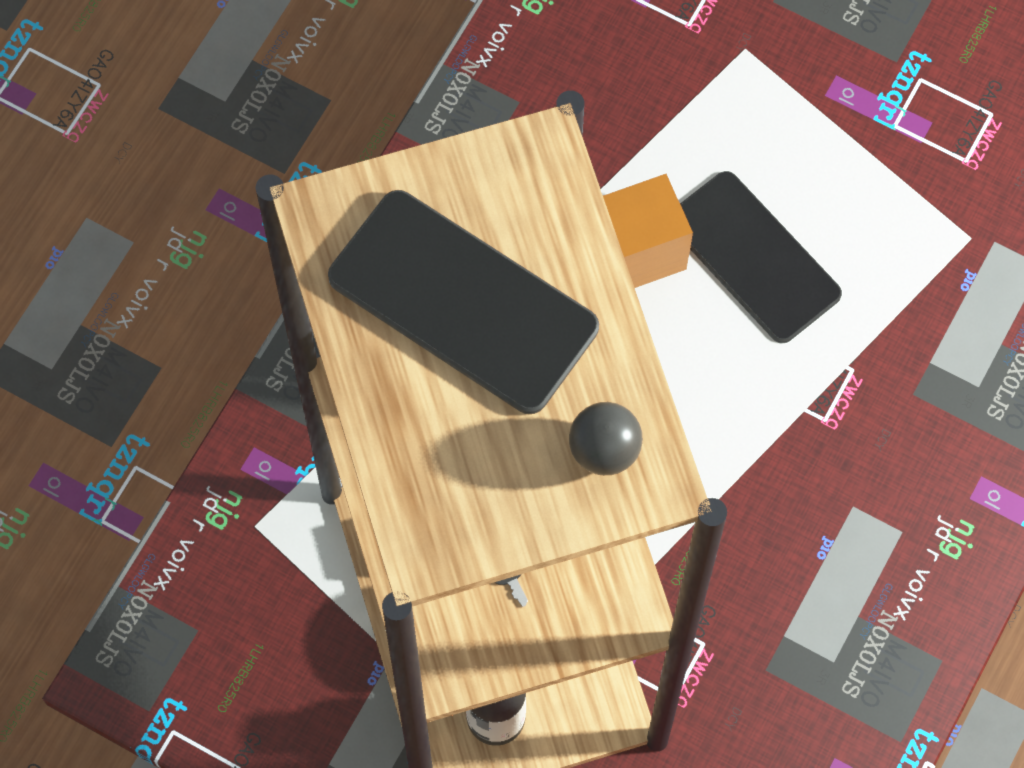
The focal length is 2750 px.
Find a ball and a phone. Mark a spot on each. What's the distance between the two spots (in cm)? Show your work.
Ball: at (605, 438), depth: about 156.8 cm
Phone: at (464, 301), depth: about 163.2 cm
Offset across the image: about 11.4 cm
Depth offset = 163.2 - 156.8 = 6.4 cm
Straight-line distance = sqrt(offset across the image^2 + depth offset^2) = sqrt(11.4^2 + 6.4^2) = 13.1 cm
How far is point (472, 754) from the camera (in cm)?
217.3
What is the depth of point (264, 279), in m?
3.18
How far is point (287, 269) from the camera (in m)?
1.77
